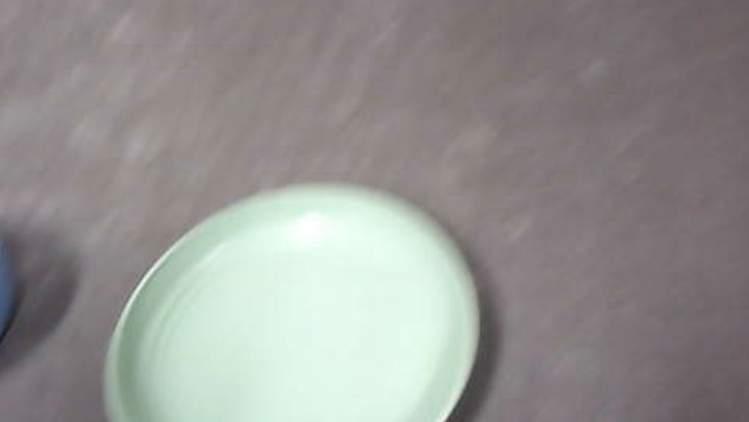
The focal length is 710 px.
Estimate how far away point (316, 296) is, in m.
0.41
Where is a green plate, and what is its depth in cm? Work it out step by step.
Position in the image: (316, 307)
Edges: (109, 417), (472, 283)
Size in the image = sqrt((472 - 109)^2 + (417 - 283)^2) = 387 px
True size ≈ 20.2 cm
Depth = focal length * true size / size in the image = 710 * 20.2 / 387 = 37.1 cm
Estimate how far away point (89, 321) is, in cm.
45.4
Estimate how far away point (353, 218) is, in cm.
43.2
